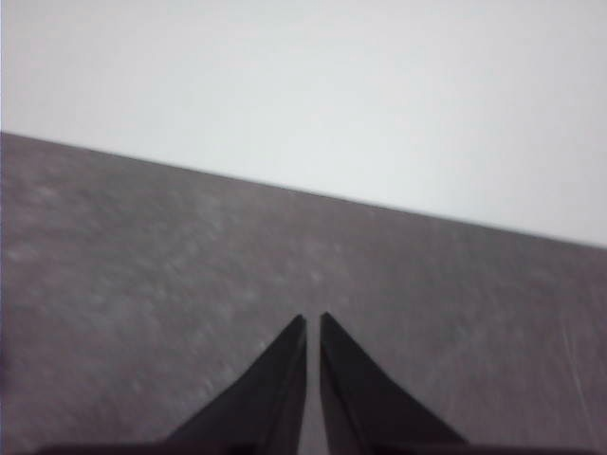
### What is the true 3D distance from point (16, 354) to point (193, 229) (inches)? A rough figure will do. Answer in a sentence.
The straight-line distance between point (16, 354) and point (193, 229) is 10 in.

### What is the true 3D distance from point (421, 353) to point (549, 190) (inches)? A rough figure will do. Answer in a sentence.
The straight-line distance between point (421, 353) and point (549, 190) is 17 in.

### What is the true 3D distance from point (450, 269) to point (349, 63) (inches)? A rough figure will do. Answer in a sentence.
The straight-line distance between point (450, 269) and point (349, 63) is 13 in.

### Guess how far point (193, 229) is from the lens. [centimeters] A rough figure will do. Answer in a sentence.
Point (193, 229) is at a depth of 57 cm.

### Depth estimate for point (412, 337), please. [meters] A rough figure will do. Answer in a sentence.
In camera coordinates, point (412, 337) has a depth of 0.43 m.

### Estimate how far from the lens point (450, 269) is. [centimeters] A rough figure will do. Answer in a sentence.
Measured from the camera, point (450, 269) is 58 cm away.

